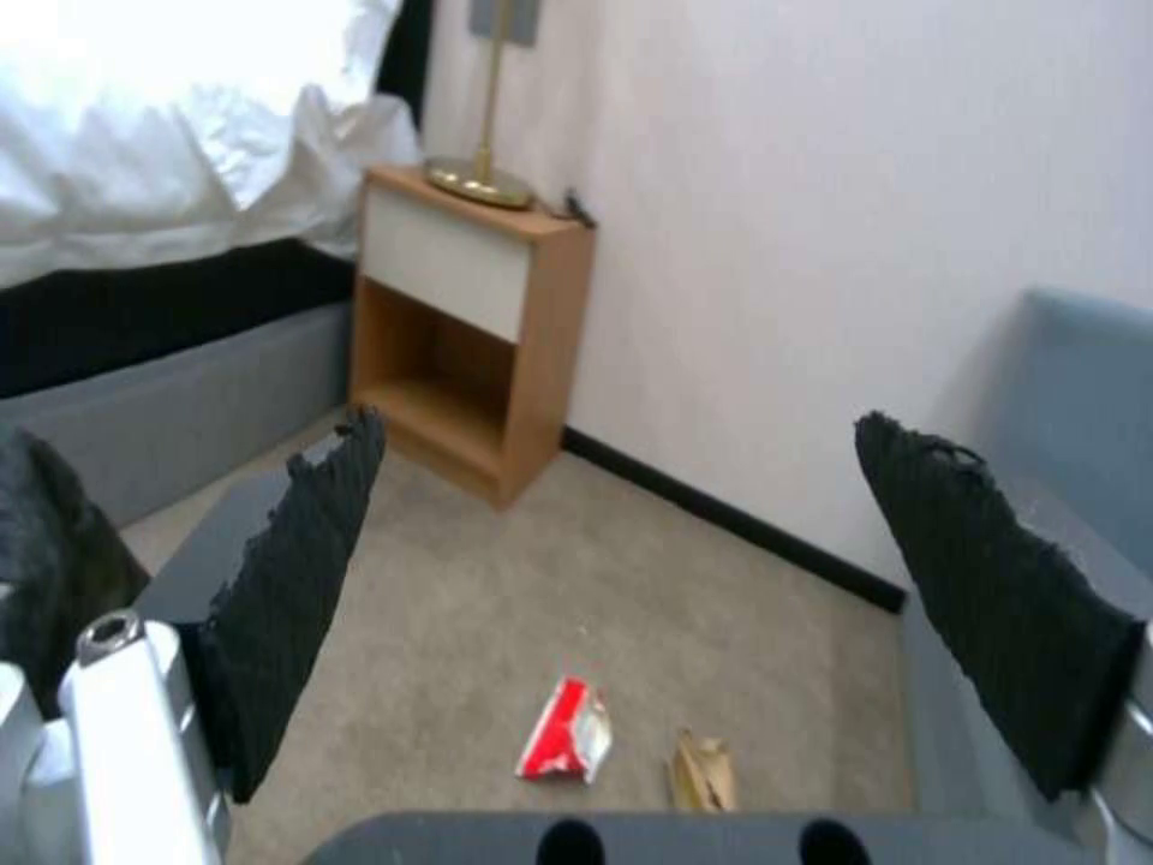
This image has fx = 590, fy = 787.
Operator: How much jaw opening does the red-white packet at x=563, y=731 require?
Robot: ~10.4 cm
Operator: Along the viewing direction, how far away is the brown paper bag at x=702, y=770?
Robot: ~77.3 cm
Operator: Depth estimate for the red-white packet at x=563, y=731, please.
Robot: ~81.1 cm
